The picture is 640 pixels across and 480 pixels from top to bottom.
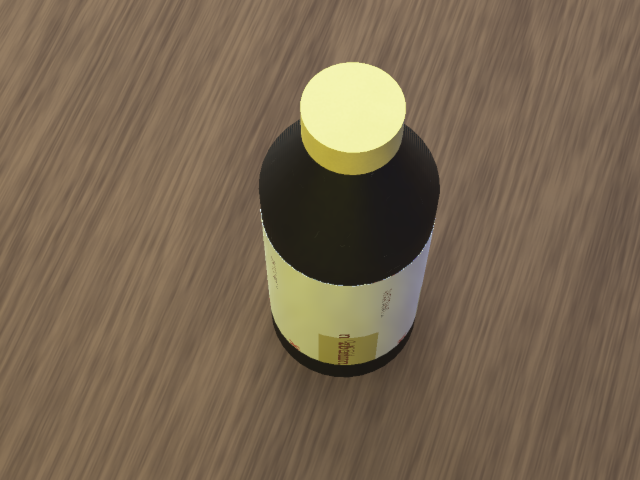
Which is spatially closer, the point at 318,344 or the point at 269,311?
the point at 318,344

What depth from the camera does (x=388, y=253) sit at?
0.362 meters

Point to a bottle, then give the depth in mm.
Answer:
[347, 223], 353 mm

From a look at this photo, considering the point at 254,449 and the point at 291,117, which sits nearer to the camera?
the point at 254,449

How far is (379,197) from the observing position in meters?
0.349

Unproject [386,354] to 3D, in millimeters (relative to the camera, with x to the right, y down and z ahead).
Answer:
(26, 44, 449)

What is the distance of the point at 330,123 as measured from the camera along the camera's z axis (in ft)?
1.083

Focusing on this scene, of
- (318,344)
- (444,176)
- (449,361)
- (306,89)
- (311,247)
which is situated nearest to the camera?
(306,89)

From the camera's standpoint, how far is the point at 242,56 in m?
0.523

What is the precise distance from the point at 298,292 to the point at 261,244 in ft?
0.302

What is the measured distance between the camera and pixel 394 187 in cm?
35.1

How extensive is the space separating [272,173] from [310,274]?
0.035 meters

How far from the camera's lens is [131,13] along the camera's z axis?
1.750 ft

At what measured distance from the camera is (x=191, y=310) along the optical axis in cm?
47.1

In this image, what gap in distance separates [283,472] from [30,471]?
0.096 metres

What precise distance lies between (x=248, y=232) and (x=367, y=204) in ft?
0.473

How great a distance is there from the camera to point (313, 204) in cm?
35.2

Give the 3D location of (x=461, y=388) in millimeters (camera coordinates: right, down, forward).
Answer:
(55, 58, 457)
